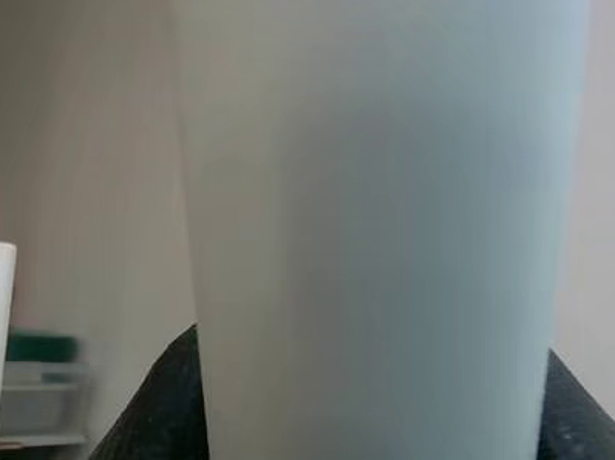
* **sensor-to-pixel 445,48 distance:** 2.4 inches
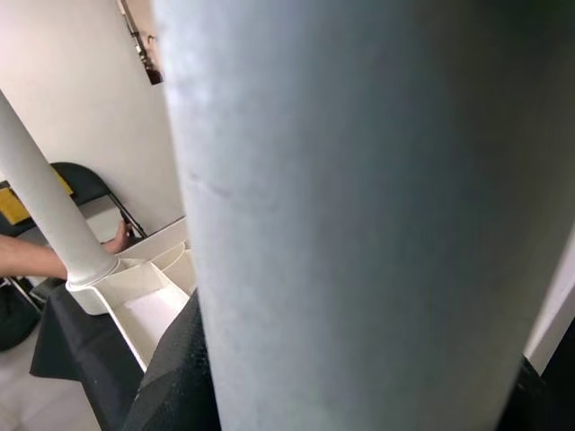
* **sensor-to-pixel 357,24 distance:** 1.4 inches
